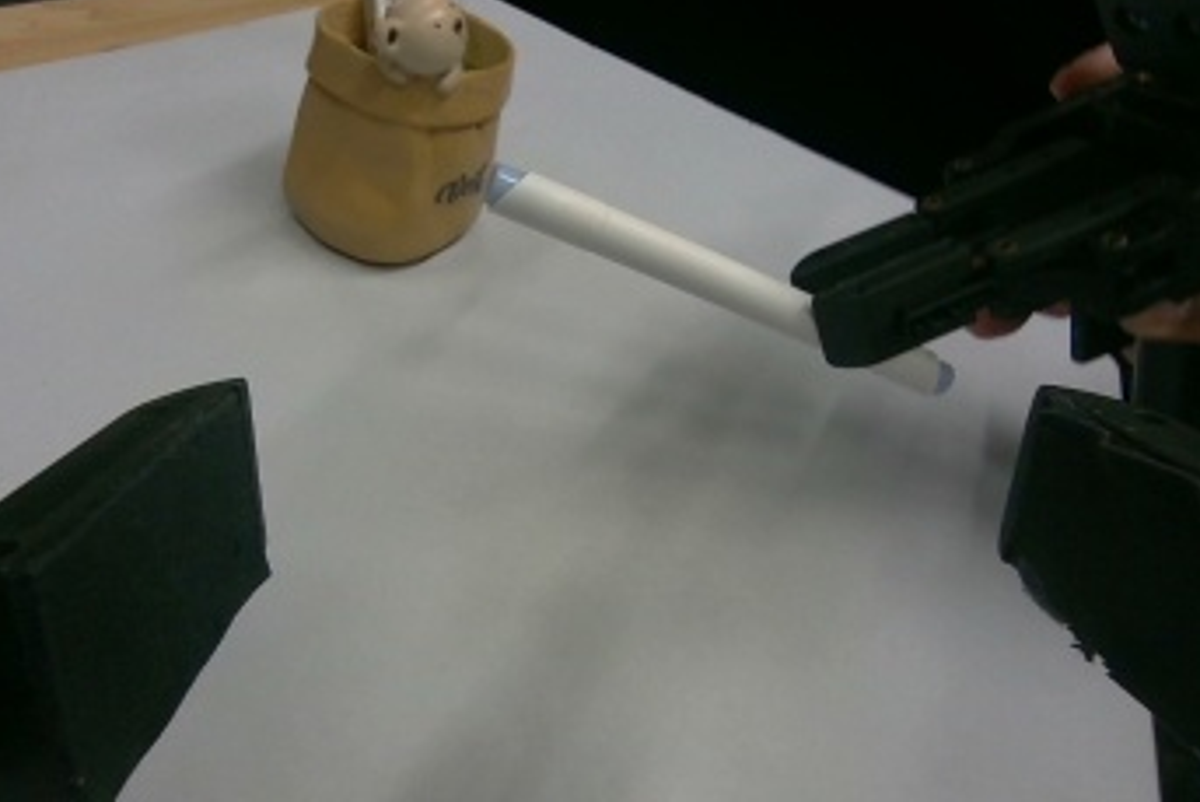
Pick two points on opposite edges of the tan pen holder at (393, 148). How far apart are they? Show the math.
Actual span ≈ 7.2 cm
Edges: (297, 111), (491, 155)
Span in pixels = √((491 − 297)² + (155 − 111)²) = 199 px
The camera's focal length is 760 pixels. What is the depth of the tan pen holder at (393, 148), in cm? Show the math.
Depth = focal length × actual span / span in pixels = 760 × 7.2 / 199 = 27.5 cm
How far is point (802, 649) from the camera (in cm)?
22.2
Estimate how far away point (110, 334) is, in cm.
23.8
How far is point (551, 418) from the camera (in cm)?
26.2
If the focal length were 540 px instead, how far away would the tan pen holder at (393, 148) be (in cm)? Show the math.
Depth = focal length × actual span / span in pixels = 540 × 7.2 / 199 = 19.5 cm
